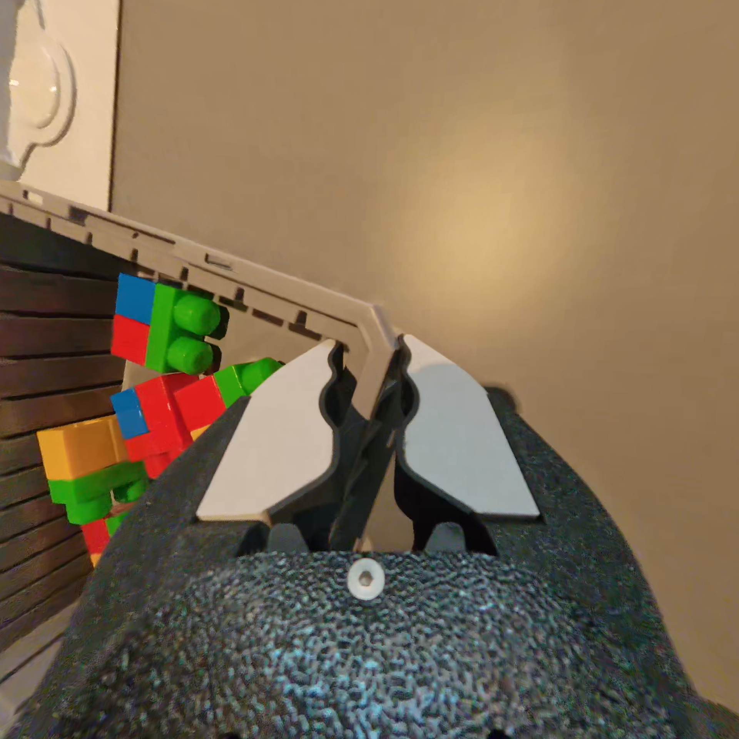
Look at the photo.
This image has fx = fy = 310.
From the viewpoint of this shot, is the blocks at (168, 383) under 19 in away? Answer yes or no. Yes
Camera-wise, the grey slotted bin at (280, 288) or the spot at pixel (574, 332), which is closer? The grey slotted bin at (280, 288)
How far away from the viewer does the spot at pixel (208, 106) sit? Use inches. 9.1 in
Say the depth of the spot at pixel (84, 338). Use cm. 25.9 cm
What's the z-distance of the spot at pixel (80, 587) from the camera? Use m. 0.341 m
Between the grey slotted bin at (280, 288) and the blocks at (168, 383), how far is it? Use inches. 5.8 in
